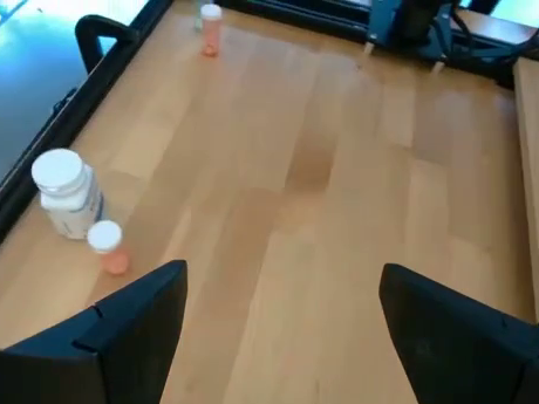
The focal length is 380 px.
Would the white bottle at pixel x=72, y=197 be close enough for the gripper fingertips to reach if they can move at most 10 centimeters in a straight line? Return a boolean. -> false
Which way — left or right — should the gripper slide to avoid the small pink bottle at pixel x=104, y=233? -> right
